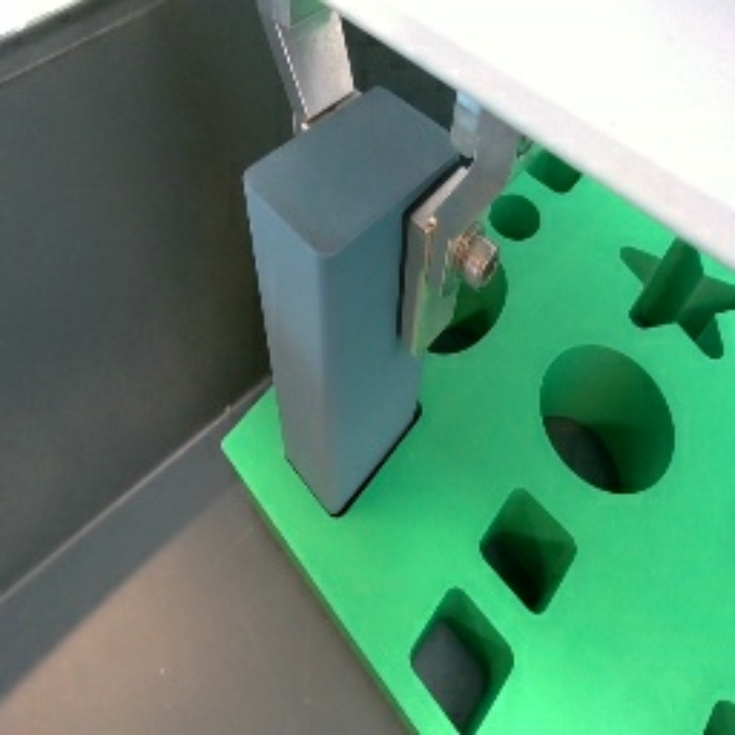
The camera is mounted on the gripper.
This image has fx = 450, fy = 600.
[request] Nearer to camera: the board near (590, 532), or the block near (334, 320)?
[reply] block
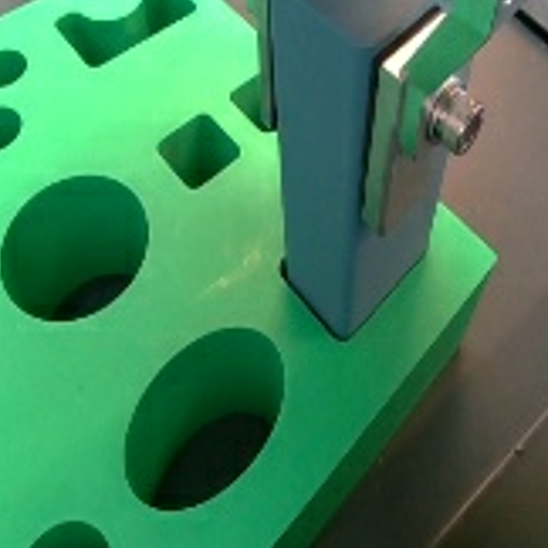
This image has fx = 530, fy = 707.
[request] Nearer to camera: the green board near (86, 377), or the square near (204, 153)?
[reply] green board
